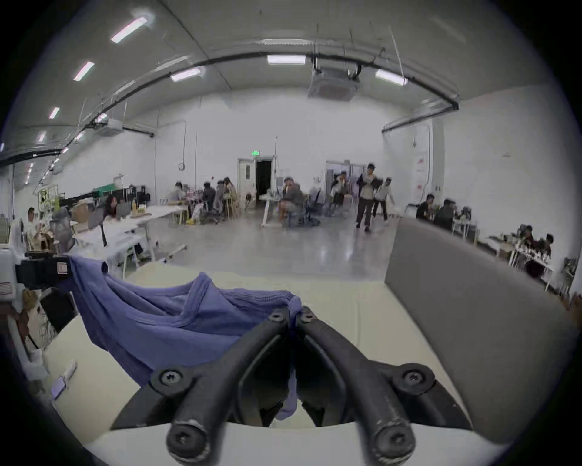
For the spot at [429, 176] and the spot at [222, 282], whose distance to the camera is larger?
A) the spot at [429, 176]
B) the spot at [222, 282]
A) the spot at [429, 176]
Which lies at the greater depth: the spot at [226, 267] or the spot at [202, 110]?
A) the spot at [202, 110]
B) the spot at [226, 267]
A) the spot at [202, 110]
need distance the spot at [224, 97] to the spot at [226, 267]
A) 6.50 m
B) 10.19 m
A) 6.50 m
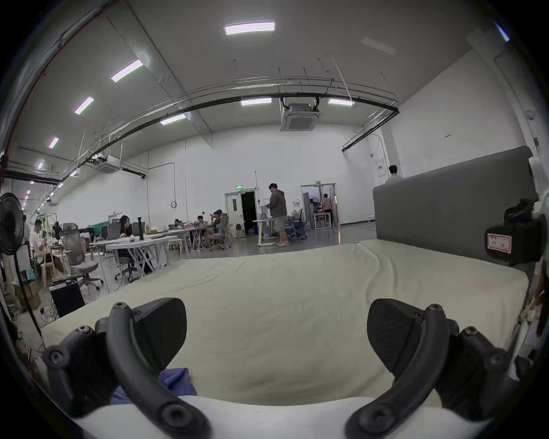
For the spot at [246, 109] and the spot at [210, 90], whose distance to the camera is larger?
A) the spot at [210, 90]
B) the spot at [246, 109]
B) the spot at [246, 109]
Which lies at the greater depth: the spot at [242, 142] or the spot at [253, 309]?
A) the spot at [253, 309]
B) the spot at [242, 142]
B) the spot at [242, 142]
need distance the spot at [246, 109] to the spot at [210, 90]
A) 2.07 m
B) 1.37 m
A) 2.07 m
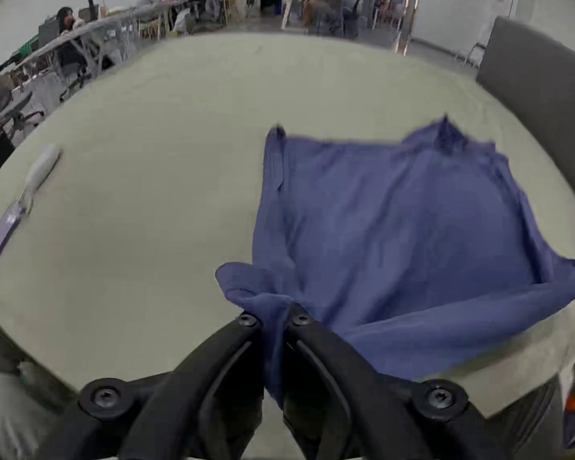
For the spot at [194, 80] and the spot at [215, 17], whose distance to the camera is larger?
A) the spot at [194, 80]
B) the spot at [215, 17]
B) the spot at [215, 17]
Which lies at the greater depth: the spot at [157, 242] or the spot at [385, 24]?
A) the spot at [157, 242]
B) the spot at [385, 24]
B) the spot at [385, 24]
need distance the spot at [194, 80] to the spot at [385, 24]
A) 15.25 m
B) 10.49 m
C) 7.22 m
C) 7.22 m
